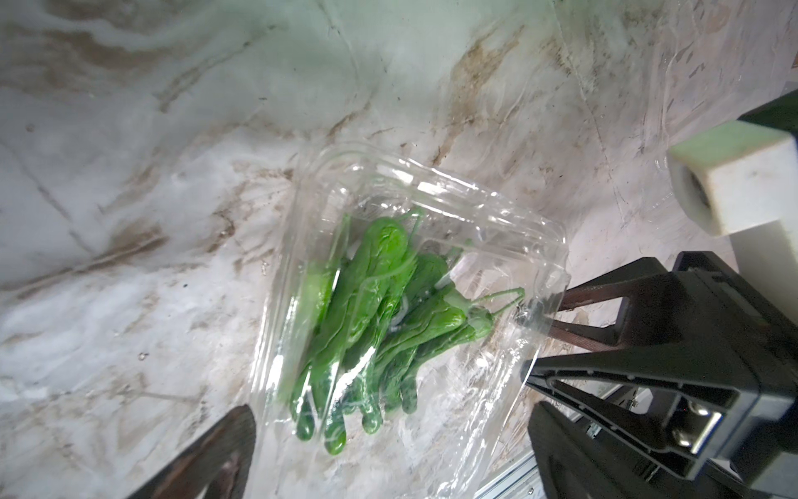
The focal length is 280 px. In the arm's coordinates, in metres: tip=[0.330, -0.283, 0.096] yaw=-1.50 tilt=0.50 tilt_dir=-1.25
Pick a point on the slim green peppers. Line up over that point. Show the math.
Slim green peppers: pixel (370, 302)
Where the gripper would land: (350, 341)
Gap right in the picture ≈ 0.011 m
Gap up in the picture ≈ 0.016 m
Picture right, in the arm's axes = (cos(yaw), sin(yaw)) = (cos(-1.50), sin(-1.50)) = (0.071, -0.997)
Picture up, in the arm's axes = (-sin(yaw), cos(yaw)) = (0.997, 0.071)
Move = gap right * picture right + gap up * picture up = 0.011 * (0.071, -0.997) + 0.016 * (0.997, 0.071) = (0.017, -0.010) m
Goal = tip + move = (0.330, -0.283) + (0.017, -0.010) = (0.347, -0.293) m
Distance to move = sqrt(0.017^2 + (-0.010)^2) = 0.01972 m
Lined up already (within 0.02 m)? 0.01972 < 0.02, so yes
